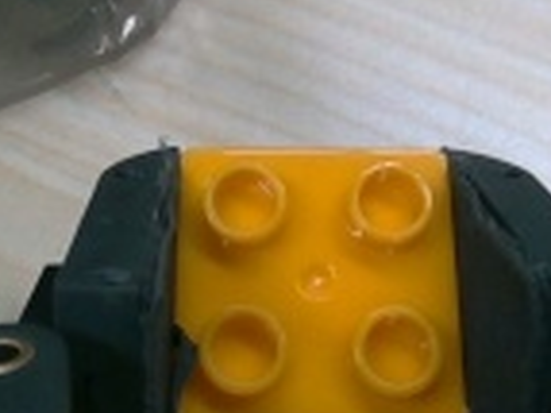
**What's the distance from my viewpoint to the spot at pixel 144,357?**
about 7.3 centimeters

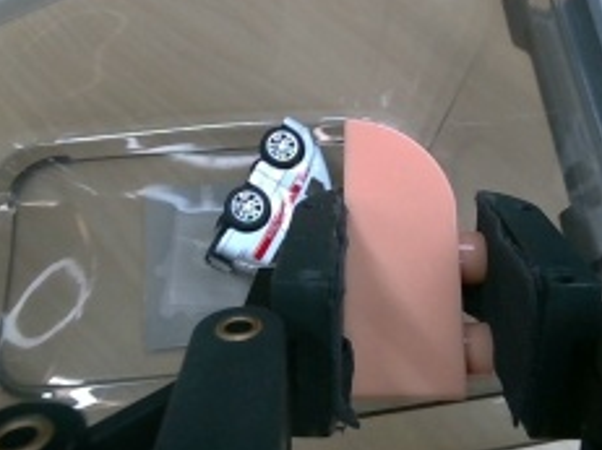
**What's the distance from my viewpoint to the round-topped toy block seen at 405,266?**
about 9.2 centimeters

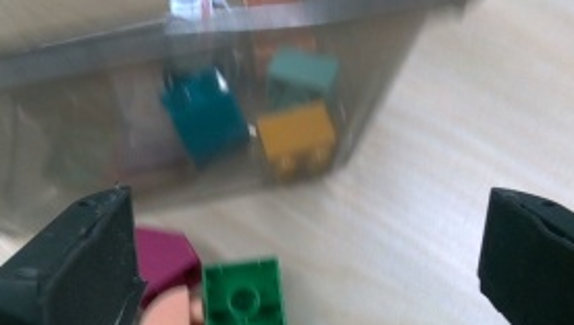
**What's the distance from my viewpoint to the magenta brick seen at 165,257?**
about 17.9 centimeters

